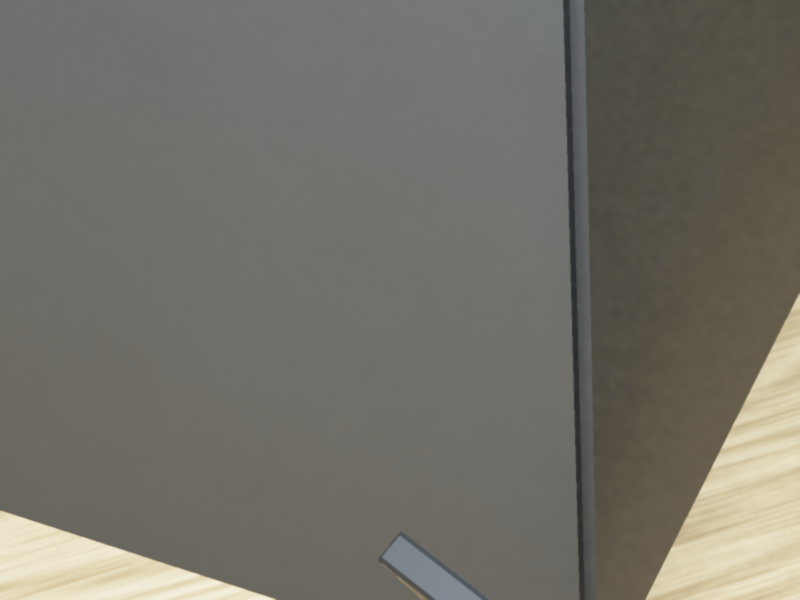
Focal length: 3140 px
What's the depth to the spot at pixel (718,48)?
approximately 0.807 m
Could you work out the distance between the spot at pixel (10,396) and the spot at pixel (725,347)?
approximately 0.204 m
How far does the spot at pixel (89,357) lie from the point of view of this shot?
approximately 0.856 m
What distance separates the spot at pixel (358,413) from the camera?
approximately 0.822 m
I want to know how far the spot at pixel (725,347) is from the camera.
approximately 0.900 m
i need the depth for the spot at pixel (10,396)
approximately 0.885 m
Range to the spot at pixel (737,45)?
approximately 0.824 m
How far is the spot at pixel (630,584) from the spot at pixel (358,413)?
approximately 0.101 m
